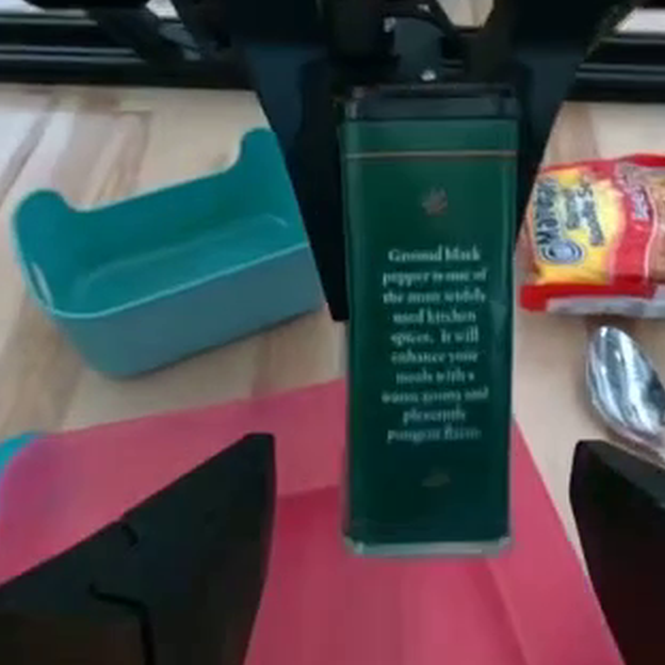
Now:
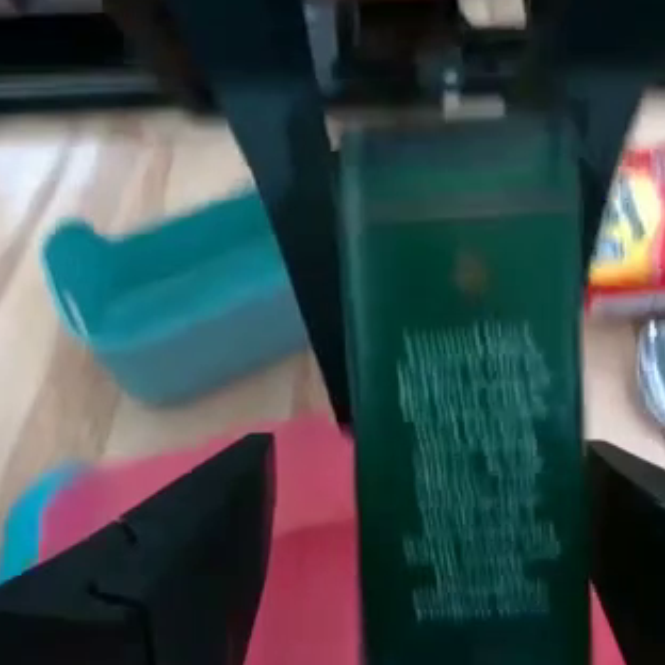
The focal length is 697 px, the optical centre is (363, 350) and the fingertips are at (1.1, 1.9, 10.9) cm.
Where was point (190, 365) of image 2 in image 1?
[154, 341]
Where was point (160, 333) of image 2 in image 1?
[127, 308]
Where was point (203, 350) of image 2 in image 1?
[168, 327]
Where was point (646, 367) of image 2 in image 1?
[596, 368]
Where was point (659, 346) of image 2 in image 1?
[609, 349]
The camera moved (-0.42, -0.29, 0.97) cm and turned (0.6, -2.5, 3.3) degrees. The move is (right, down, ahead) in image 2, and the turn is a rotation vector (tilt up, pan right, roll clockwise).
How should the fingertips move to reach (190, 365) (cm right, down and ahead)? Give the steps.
Match in image 1: (154, 341)
Lens distortion: small
Corrected for the turn = (154, 341) rotated by (-0.6, 2.5, -3.3) degrees = (187, 359)
Disparity in y = 359 - 365 = -6 px, too small to triangulate
Depth by eye ~ 32.5 cm
Right of the camera = (x - centre x) * depth / focal length = (190 - 363) * 32.5 / 697 = -8.1 cm
Down from the camera = (y - centre y) * depth / focal length = (365 - 350) * 32.5 / 697 = 0.7 cm
Offset = (right, down, depth) - fingertips = (-8.1, 0.7, 32.5) - (1.1, 1.9, 10.9) = (-9.2, -1.2, 21.6) cm
Would the fingertips close on that exact spot? no
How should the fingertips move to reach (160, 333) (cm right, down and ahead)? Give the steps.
Match in image 1: (127, 308)
Lens distortion: small
Corrected for the turn = (127, 308) rotated by (-0.6, 2.5, -3.3) degrees = (159, 328)
Disparity in y = 328 - 333 = -5 px, too small to triangulate
Depth by eye ~ 29.8 cm
Right of the camera = (x - centre x) * depth / focal length = (160 - 363) * 29.8 / 697 = -8.7 cm
Down from the camera = (y - centre y) * depth / focal length = (333 - 350) * 29.8 / 697 = -0.7 cm
Offset = (right, down, depth) - fingertips = (-8.7, -0.7, 29.8) - (1.1, 1.9, 10.9) = (-9.8, -2.6, 18.9) cm
Would the fingertips close on that exact spot? no
